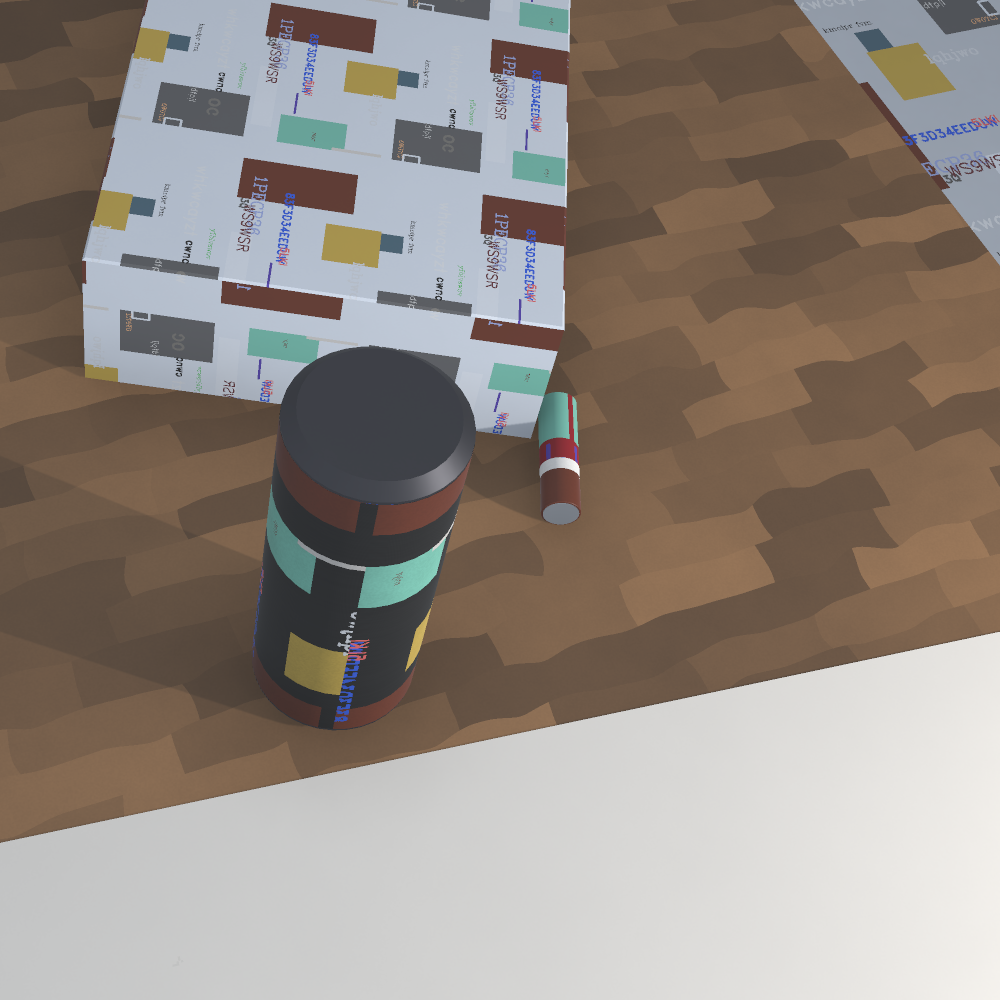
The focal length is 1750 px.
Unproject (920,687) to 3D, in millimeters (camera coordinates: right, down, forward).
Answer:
(146, 65, 608)

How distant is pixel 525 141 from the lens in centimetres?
64.3

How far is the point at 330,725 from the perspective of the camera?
552 millimetres

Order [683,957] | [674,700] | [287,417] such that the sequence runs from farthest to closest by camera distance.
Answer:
[674,700]
[683,957]
[287,417]

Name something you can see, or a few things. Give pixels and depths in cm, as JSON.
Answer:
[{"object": "can", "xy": [357, 532], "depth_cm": 46.5}]

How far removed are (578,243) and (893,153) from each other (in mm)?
165

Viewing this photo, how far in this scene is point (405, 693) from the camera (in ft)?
1.855

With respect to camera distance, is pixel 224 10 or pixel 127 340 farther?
pixel 224 10

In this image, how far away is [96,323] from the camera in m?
0.599

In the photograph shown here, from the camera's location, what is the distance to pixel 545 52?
2.211 feet

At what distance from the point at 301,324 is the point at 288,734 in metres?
0.140

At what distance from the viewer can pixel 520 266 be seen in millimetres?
605

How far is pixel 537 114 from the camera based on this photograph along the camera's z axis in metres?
0.652

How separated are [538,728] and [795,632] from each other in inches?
4.08

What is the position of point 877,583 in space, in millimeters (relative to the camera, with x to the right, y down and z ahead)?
(137, 30, 632)

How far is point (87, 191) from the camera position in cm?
67.5

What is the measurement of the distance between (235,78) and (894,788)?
0.342 meters

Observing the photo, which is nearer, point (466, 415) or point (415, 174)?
point (466, 415)
